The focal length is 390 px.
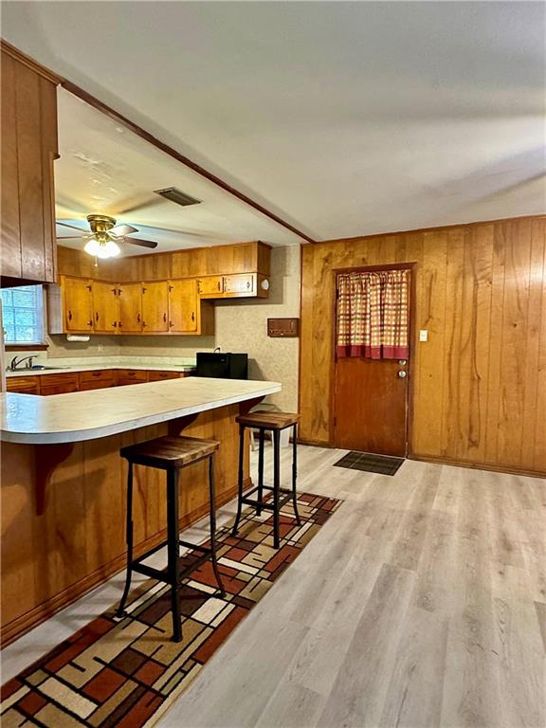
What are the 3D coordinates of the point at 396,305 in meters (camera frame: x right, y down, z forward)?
(1.38, -0.65, 4.32)

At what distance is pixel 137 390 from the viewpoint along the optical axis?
8.30 ft

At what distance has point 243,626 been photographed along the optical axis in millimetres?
1812

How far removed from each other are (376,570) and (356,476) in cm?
157

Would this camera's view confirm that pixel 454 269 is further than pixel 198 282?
No

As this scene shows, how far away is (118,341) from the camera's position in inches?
259

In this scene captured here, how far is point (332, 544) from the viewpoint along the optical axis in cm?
254

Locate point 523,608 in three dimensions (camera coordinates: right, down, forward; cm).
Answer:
(126, 123, 195)

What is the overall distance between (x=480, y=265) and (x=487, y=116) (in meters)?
2.13

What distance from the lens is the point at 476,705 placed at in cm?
144

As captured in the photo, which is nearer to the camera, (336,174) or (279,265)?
(336,174)

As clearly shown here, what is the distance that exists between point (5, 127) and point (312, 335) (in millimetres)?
3687

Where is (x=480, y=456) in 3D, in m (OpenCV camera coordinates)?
(2.17, 0.97, 4.07)

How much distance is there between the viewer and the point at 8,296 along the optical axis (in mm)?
5035

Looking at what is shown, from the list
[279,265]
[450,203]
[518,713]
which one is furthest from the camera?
[279,265]

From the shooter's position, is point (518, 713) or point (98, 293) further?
point (98, 293)

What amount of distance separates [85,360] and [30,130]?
4.74 meters

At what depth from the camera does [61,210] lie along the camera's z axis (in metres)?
3.67

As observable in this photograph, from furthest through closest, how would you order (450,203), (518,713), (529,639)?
(450,203), (529,639), (518,713)

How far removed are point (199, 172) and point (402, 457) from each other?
139 inches

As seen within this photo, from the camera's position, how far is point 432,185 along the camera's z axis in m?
3.02

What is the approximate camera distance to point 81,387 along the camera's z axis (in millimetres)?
5367

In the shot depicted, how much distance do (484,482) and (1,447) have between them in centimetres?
384
